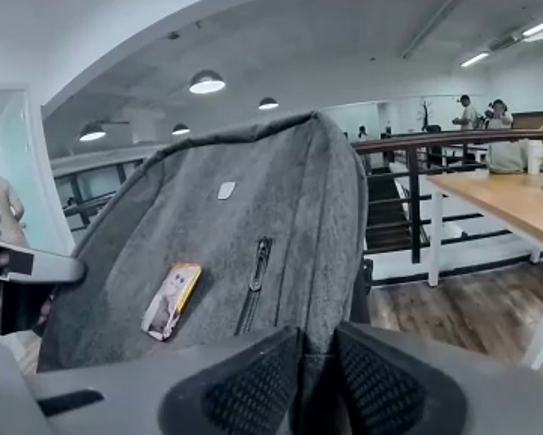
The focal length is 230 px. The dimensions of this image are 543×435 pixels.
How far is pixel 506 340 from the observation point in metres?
0.662

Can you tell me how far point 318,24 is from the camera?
338.0cm

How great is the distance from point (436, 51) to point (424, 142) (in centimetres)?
511.5

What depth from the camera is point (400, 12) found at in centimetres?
280.8

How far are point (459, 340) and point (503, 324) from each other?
0.951 feet

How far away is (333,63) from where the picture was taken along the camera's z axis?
14.556 feet

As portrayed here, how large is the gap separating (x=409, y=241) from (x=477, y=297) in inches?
22.98

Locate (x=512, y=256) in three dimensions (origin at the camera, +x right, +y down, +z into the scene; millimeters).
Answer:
(1685, 291, 1049)

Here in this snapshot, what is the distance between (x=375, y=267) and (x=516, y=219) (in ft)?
3.569

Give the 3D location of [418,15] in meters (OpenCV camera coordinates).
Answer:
(2.534, -3.831, 2.792)

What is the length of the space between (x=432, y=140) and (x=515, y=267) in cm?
112.9

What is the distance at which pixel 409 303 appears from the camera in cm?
115.0

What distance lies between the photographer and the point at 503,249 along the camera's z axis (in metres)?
1.139

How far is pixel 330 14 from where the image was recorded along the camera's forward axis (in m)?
3.070

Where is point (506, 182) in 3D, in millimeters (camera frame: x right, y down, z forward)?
(1033, -161, 677)

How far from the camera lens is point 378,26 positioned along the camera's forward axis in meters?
3.312

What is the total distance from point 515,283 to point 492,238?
1.566 ft

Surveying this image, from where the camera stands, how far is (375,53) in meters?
4.111
